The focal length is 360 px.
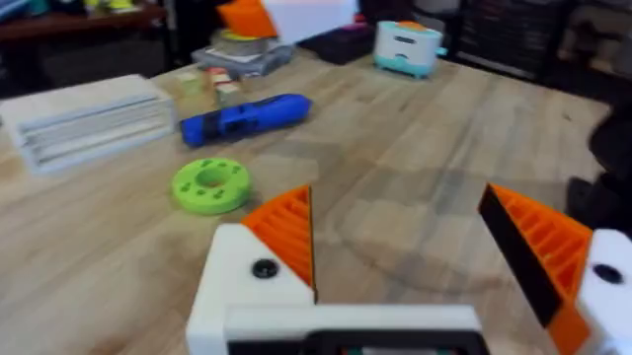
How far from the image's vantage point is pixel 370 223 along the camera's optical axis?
41.2 centimetres

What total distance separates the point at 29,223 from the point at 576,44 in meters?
2.154

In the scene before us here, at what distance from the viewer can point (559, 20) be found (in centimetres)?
140.7

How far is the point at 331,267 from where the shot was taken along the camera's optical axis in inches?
14.04

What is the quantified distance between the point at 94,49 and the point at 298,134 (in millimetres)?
3181

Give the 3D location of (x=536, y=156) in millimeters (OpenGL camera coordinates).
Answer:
(353, 39, -568)

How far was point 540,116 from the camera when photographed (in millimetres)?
687

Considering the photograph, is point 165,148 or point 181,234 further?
point 165,148

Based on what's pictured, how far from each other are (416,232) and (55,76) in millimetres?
2967

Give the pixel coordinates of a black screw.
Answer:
(263, 268)

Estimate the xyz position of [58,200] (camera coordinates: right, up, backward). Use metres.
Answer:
(-0.279, -0.022, -0.394)

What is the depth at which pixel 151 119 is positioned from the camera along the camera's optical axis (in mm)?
512

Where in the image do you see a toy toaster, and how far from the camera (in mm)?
(408,48), 754 mm

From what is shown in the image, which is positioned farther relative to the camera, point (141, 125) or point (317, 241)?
point (141, 125)

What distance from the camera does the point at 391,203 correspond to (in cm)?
44.4

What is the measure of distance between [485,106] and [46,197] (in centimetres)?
72.3

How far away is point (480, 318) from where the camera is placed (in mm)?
327

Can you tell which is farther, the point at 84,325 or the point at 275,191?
the point at 275,191

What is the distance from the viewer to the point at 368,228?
15.98 inches
